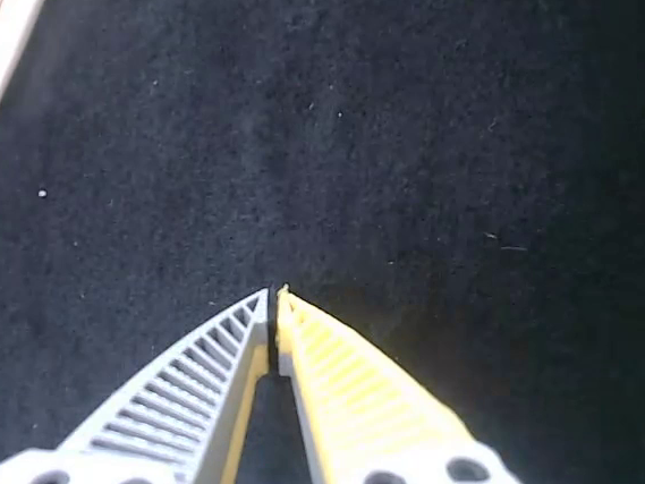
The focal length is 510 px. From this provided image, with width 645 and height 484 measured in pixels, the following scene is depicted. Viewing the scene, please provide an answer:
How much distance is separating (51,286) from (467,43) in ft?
0.442

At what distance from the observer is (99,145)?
14.7 cm

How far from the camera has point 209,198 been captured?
5.64 inches

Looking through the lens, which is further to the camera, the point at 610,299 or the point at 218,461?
the point at 610,299

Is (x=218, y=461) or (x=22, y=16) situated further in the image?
(x=22, y=16)

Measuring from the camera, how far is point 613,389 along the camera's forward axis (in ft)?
0.432

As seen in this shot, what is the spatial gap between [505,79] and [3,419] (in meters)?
0.169

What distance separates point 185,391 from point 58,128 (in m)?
0.096

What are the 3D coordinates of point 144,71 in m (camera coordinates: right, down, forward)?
(-0.052, -0.050, 0.147)

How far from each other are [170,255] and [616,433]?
123mm

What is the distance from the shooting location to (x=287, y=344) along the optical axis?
0.379 feet

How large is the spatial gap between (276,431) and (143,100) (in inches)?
3.93

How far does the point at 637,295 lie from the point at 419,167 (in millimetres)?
62

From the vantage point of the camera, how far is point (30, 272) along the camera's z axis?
0.484ft

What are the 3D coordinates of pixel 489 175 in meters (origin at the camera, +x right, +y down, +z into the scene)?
(0.043, -0.018, 0.137)

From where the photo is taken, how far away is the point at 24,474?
0.072 m

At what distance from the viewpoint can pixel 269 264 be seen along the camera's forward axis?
14.1 centimetres

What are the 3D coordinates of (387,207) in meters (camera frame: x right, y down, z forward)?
(0.017, -0.009, 0.139)

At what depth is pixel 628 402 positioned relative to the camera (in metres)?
0.131

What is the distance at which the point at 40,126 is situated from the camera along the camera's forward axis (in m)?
0.149

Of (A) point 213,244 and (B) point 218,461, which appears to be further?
(A) point 213,244
